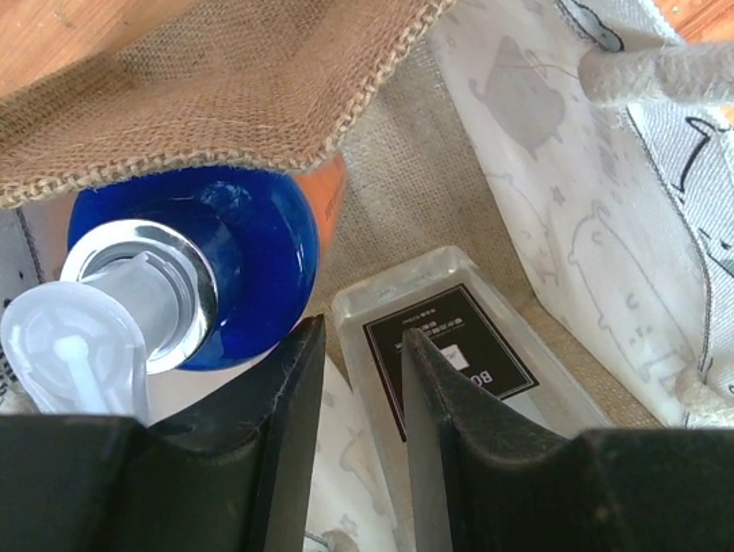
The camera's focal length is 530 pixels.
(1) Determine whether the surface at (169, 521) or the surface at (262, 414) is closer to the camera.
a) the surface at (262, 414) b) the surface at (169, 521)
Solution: b) the surface at (169, 521)
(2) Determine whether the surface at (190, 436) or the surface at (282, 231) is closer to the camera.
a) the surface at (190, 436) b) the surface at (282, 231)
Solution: a) the surface at (190, 436)
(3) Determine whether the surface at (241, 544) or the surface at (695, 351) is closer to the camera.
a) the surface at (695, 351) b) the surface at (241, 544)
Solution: b) the surface at (241, 544)
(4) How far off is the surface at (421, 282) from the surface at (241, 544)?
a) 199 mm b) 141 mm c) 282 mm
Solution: a) 199 mm
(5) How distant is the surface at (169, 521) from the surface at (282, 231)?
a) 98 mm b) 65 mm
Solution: a) 98 mm
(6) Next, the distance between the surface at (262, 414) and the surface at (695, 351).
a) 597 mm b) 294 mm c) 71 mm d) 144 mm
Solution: d) 144 mm
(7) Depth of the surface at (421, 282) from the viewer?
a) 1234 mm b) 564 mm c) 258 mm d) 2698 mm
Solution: c) 258 mm
